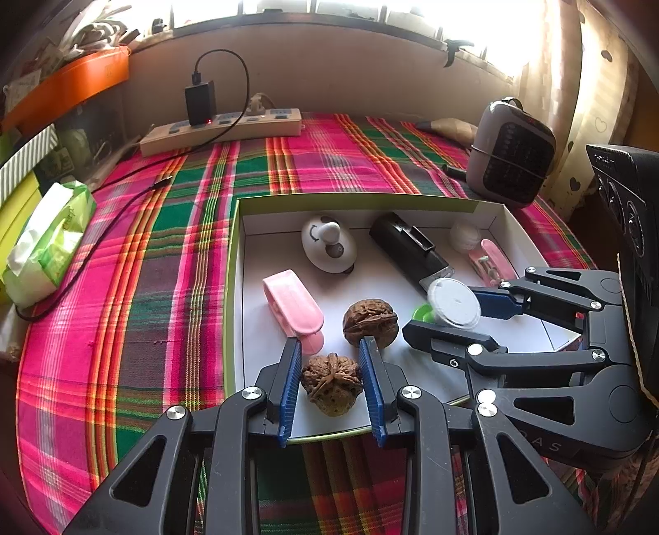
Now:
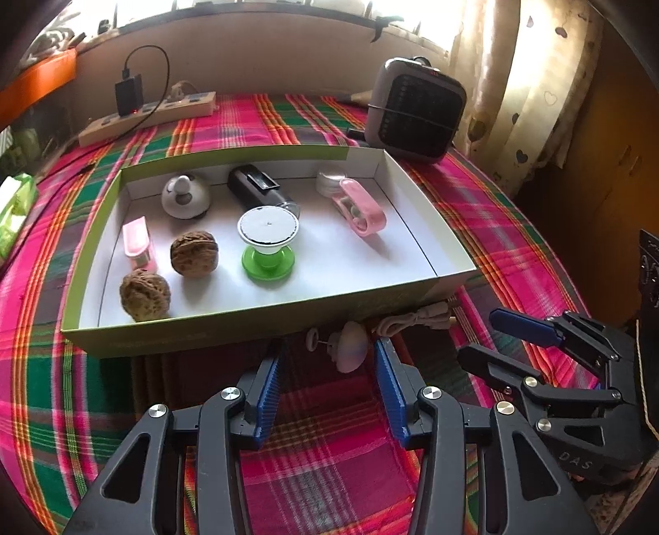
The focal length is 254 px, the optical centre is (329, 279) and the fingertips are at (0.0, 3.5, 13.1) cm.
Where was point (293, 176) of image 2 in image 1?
[425, 225]
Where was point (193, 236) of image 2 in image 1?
[377, 309]
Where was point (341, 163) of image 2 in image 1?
[468, 217]
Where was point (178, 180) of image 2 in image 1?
[327, 228]
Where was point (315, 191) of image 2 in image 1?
[449, 245]
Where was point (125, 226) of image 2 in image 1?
[267, 281]
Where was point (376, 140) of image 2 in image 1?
[480, 185]
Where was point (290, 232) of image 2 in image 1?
[476, 311]
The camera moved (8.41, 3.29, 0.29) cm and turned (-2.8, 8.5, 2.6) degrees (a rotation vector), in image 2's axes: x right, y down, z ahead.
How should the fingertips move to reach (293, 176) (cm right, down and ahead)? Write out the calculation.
Match in image 1: (425, 225)
Lens distortion: too large to triangulate
Depth by eye ≈ 21.4 cm
Right of the camera ≈ -3.2 cm
Down from the camera ≈ -9.3 cm
Offset = (right, down, depth) - fingertips = (-3.2, -9.3, 21.4) - (0.0, 3.5, 13.1) = (-3.2, -12.8, 8.3) cm
Between the fingers? no
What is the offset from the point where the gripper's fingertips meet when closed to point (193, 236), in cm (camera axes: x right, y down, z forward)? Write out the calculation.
Match in image 1: (377, 309)
Lens distortion: too large to triangulate
Depth by eye ≈ 12.9 cm
Right of the camera ≈ -7.8 cm
Down from the camera ≈ -2.5 cm
Offset = (right, down, depth) - fingertips = (-7.8, -2.5, 12.9) - (0.0, 3.5, 13.1) = (-7.8, -6.0, -0.2) cm
Between the fingers? no
